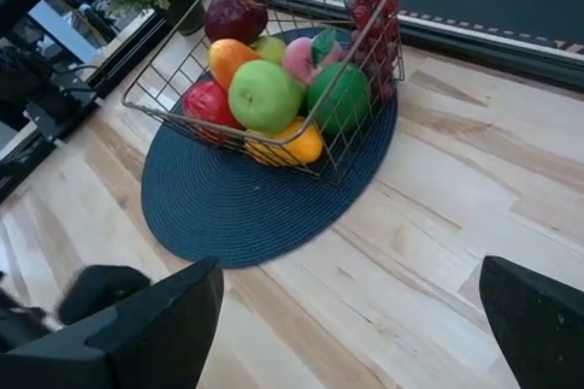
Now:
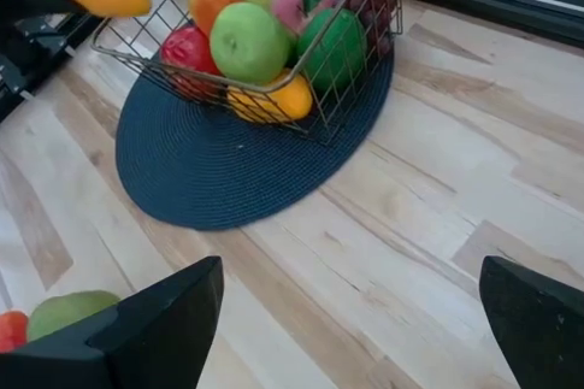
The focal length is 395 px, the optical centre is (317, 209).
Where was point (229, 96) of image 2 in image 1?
[246, 144]
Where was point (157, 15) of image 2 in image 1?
[180, 71]
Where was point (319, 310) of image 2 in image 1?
[334, 342]
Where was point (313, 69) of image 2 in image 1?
[323, 118]
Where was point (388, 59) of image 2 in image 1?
[392, 103]
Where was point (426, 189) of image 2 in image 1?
[432, 225]
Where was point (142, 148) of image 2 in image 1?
[166, 191]
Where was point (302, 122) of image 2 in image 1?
[313, 165]
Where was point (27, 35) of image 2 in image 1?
[61, 90]
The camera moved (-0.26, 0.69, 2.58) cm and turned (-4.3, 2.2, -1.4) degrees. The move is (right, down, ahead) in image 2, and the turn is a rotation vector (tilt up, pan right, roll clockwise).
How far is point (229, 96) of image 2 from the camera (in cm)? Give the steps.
In image 1: (246, 144)
Lens distortion: small
With the camera's turn undone = (246, 144) rotated by (4.3, -2.2, 1.4) degrees = (231, 111)
Parallax in y = 111 - 96 = 15 px
Pixels from centre = 111 - 209 = -98 px
Depth = (focal length × move down - pixels from centre × move ahead) / parallax = (395 × 0.69 - (-98) × 2.58) / 15 = (272.55 - (-252.84)) / 15 = 525.39 / 15 = 35.0 cm
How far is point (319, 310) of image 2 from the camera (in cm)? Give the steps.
In image 1: (334, 342)
Lens distortion: small
With the camera's turn undone = (334, 342) rotated by (4.3, -2.2, 1.4) degrees = (316, 310)
Parallax in x = 316 - 319 = -3 px, too small to triangulate
Depth ≈ 32.3 cm
